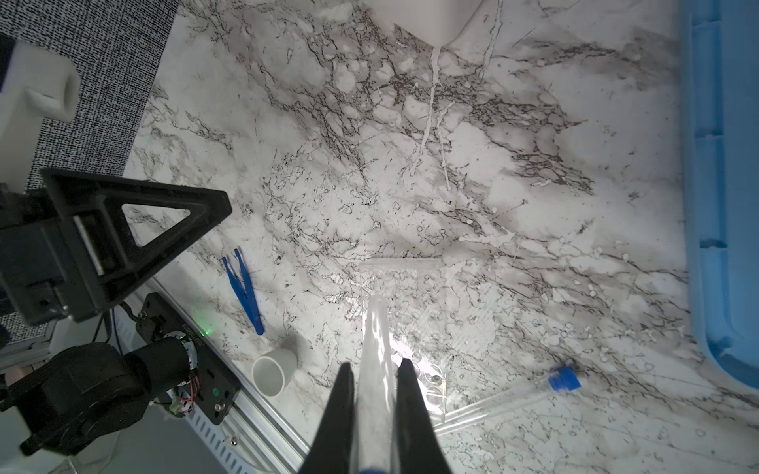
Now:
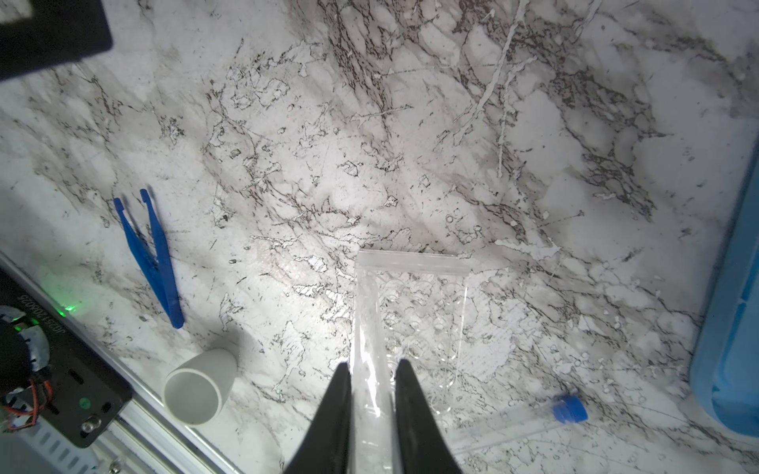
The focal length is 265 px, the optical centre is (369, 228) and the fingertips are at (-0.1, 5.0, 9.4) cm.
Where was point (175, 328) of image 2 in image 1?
[259, 336]
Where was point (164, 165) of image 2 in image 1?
[245, 232]
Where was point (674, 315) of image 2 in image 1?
[653, 274]
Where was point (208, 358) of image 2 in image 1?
[277, 352]
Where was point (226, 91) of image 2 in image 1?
[271, 181]
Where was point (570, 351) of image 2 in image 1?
[552, 323]
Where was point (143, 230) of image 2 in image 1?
[238, 274]
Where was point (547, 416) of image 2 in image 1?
[548, 389]
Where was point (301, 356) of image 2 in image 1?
[336, 349]
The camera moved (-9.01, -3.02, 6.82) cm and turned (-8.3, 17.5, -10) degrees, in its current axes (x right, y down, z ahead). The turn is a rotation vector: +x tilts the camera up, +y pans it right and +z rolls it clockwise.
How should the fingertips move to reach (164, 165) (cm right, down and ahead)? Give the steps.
Match in image 1: (245, 232)
Lens distortion: small
Corrected for the turn = (245, 232) rotated by (8.3, -17.5, 10) degrees = (128, 154)
Disparity in x = 128 − 164 = -36 px
Pixels from centre = 128 − 369 = -241 px
Depth = (focal length × move right − pixels from centre × move ahead) ÷ disparity = (265 × (-9.01) − (-241) × 6.82) ÷ (-36) = (-2387.65 − (-1643.62)) ÷ (-36) = -744.03 ÷ (-36) = 20.7 cm
Right of the camera ≈ -15.9 cm
Down from the camera ≈ -4.6 cm
From the fingertips = (right, down, depth) − fingertips = (-15.9, -4.6, 20.7) − (-0.1, 5.0, 9.4) = (-15.8, -9.6, 11.3) cm
Between the fingers? no
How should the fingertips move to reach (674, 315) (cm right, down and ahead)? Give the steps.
Match in image 1: (653, 274)
Lens distortion: small
Corrected for the turn = (653, 274) rotated by (8.3, -17.5, 10) degrees = (509, 261)
Disparity in x = 509 − 674 = -165 px
Pixels from centre = 509 − 369 = 140 px
Depth = (focal length × move right − pixels from centre × move ahead) ÷ disparity = (265 × (-9.01) − 140 × 6.82) ÷ (-165) = (-2387.65 − 954.8) ÷ (-165) = -3342.45 ÷ (-165) = 20.3 cm
Right of the camera ≈ 23.5 cm
Down from the camera ≈ 6.2 cm
From the fingertips = (right, down, depth) − fingertips = (23.5, 6.2, 20.3) − (-0.1, 5.0, 9.4) = (23.6, 1.2, 10.9) cm
Between the fingers? no
